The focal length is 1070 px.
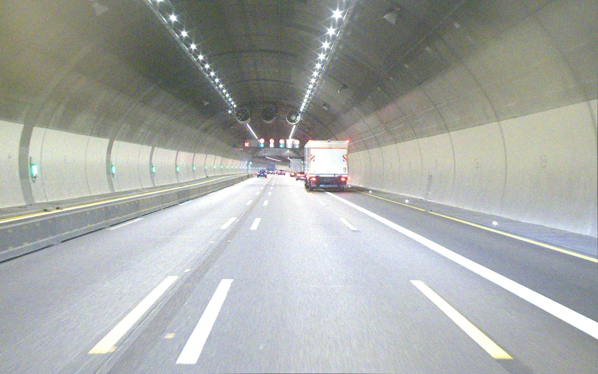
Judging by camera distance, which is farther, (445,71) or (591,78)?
(445,71)

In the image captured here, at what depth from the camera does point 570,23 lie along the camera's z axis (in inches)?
885

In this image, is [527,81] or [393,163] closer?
[527,81]

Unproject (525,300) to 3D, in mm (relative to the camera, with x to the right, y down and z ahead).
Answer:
(2670, 1357, 12472)

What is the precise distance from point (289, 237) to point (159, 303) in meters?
11.4

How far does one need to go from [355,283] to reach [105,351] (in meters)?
5.71

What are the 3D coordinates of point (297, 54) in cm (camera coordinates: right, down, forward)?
(6, -735, 6123)

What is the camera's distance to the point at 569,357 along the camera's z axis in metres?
8.69

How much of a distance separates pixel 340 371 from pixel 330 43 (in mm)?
45132

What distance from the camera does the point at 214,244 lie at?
67.5ft

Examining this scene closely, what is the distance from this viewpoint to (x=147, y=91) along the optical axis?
58.5 metres

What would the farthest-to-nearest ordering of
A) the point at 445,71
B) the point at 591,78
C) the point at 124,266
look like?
the point at 445,71
the point at 591,78
the point at 124,266

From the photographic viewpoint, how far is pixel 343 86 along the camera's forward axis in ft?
231

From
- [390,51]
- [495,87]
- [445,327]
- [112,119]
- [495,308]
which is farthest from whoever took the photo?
[112,119]

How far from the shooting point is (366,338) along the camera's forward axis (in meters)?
9.64

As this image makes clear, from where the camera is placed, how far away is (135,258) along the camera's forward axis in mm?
17638

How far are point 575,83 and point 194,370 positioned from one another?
732 inches

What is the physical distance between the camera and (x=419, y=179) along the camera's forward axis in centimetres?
5815

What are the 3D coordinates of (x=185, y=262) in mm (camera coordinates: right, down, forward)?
(-1758, 1244, 16882)

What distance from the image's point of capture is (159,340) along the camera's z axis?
30.6 ft

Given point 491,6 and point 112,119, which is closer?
point 491,6

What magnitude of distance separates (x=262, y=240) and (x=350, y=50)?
30308 millimetres

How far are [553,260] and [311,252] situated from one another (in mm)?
4243
